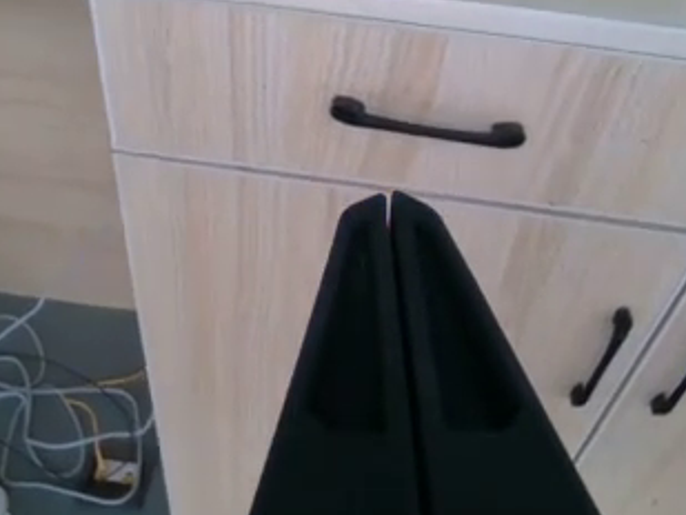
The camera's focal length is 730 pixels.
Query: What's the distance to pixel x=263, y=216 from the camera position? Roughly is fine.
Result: Roughly 0.55 m.
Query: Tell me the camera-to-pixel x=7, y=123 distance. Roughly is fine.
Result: Roughly 1.10 m.
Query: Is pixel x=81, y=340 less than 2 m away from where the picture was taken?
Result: yes
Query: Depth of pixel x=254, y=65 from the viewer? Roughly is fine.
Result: Close to 0.46 m.
